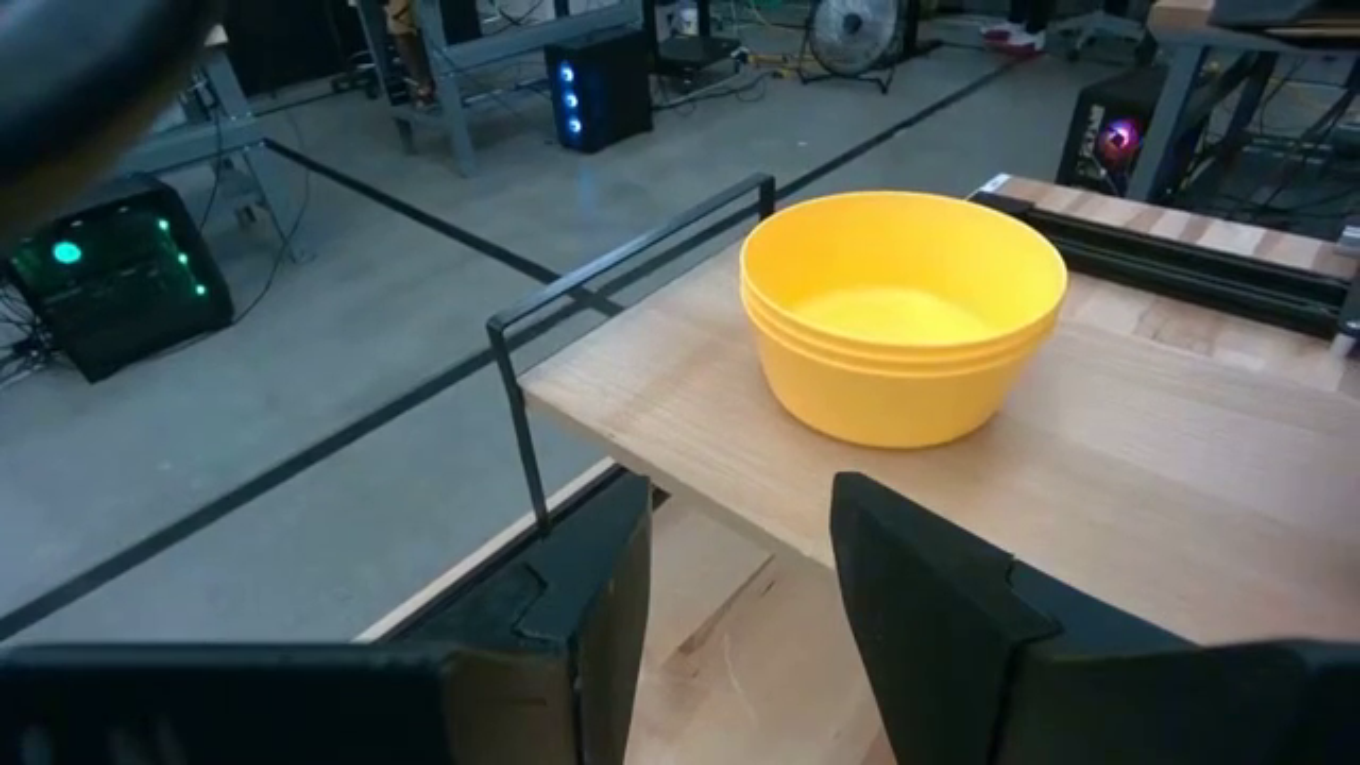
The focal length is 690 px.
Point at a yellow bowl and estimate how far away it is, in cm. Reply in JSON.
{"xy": [904, 285], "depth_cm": 31.2}
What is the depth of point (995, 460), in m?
0.255
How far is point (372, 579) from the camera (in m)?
1.462
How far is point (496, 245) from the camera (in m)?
2.676
